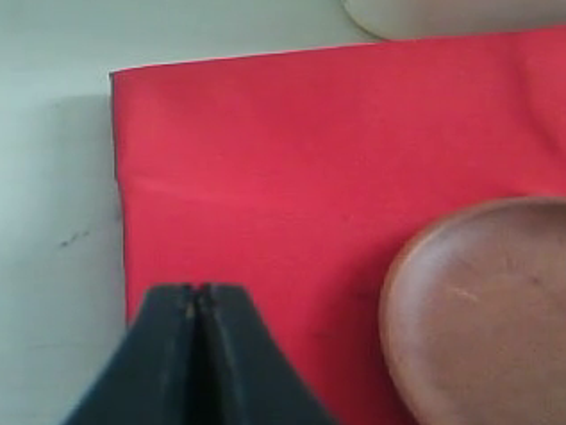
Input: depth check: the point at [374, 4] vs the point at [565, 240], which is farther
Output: The point at [374, 4]
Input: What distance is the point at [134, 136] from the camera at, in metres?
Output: 0.389 m
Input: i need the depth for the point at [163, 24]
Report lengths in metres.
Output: 0.500 m
